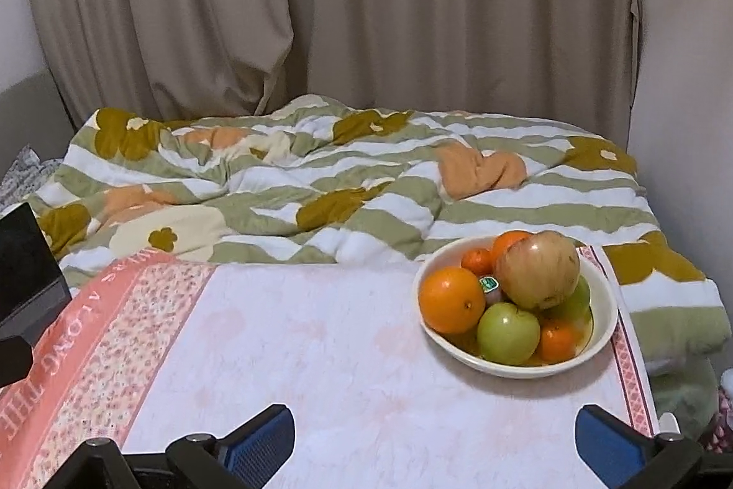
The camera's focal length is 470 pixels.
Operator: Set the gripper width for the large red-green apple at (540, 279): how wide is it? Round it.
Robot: 7 centimetres.
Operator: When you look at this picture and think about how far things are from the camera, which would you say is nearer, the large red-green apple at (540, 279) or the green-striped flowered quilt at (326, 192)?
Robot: The large red-green apple.
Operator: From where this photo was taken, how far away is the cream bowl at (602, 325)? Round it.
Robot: 43 centimetres.
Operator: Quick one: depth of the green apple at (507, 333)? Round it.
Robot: 38 centimetres.
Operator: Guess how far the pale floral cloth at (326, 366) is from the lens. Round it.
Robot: 42 centimetres.
